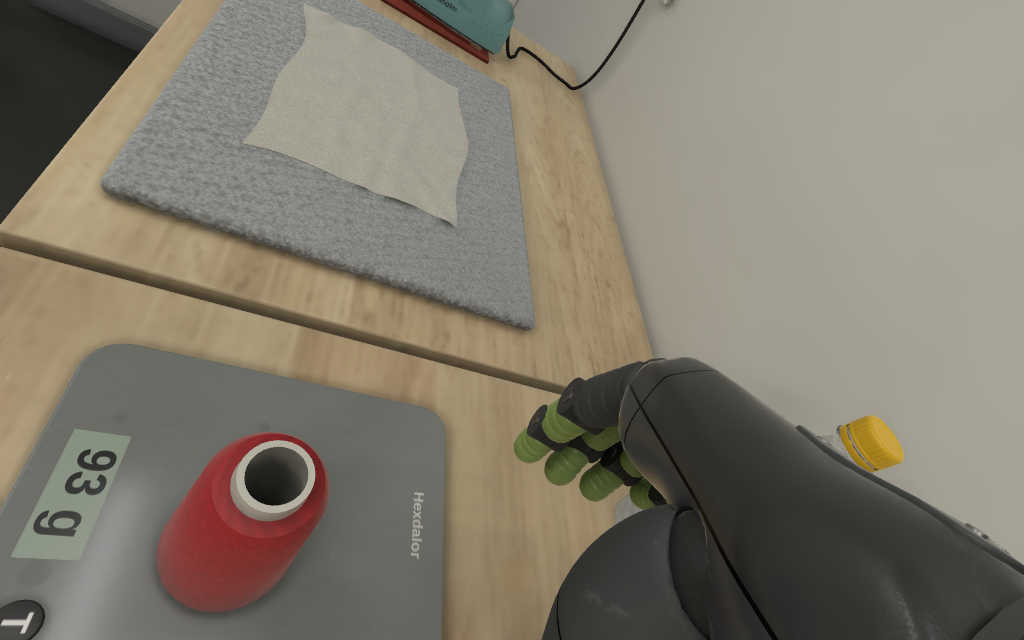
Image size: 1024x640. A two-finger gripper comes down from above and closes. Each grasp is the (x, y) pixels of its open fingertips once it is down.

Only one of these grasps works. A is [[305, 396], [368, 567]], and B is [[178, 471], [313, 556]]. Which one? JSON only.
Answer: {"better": "B", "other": "slips"}

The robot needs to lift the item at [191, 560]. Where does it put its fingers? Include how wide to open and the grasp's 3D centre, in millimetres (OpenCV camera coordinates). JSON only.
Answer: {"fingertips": [[168, 470], [329, 548]], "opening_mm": 70, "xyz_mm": [-104, 77, 200]}

